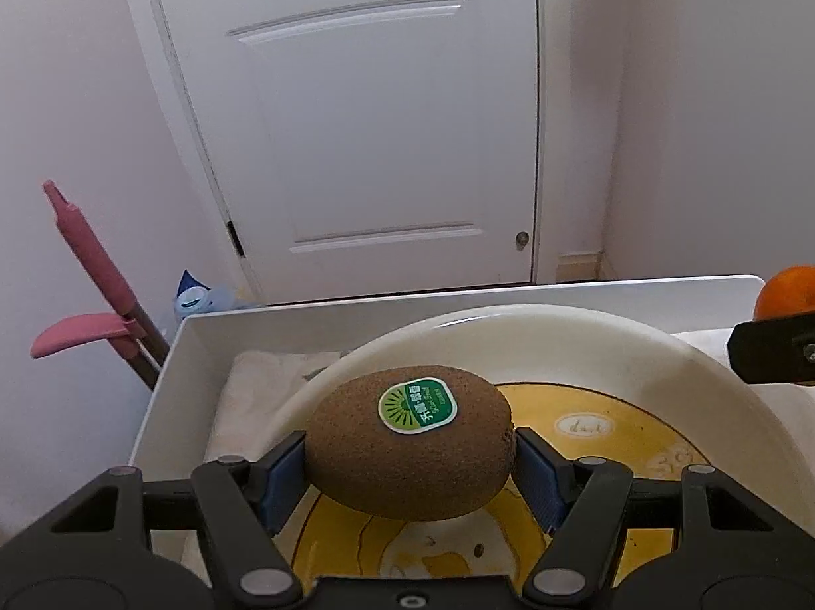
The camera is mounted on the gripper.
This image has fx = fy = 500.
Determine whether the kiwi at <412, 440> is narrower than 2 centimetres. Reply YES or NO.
NO
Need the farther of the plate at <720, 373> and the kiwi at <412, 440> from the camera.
I think the plate.
